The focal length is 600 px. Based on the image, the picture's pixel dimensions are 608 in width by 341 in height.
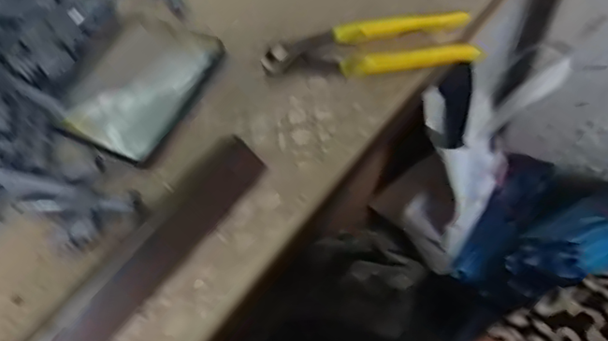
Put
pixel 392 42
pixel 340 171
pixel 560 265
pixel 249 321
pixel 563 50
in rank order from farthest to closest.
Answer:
pixel 249 321 → pixel 560 265 → pixel 563 50 → pixel 392 42 → pixel 340 171

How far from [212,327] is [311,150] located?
147mm

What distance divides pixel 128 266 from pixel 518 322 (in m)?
0.250

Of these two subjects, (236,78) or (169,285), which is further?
(236,78)

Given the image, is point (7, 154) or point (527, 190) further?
point (527, 190)

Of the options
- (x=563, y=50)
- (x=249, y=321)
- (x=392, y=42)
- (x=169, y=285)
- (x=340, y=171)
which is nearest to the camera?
(x=169, y=285)

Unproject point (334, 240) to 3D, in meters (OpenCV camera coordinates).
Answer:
(0.050, 0.118, 0.999)

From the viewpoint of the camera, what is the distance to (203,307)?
388 mm

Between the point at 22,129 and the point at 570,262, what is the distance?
71.6cm

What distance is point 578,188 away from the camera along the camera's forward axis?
3.369ft

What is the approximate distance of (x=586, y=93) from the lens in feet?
3.018

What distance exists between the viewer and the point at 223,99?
0.470 metres

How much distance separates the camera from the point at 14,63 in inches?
18.83

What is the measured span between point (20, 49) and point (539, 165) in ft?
2.887

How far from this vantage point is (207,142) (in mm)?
440

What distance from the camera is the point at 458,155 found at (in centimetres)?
73.7

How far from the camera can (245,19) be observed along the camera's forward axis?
53.0 cm

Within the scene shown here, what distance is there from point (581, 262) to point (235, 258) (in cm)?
60.3

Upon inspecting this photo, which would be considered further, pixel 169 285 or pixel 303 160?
pixel 303 160

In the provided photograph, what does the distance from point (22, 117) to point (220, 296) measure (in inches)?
8.68

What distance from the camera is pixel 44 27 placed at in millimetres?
491

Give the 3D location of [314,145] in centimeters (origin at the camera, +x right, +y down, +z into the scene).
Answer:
(0.8, -1.9, 44.6)

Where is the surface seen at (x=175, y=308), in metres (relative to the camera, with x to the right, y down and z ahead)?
(-0.086, 0.092, 0.389)
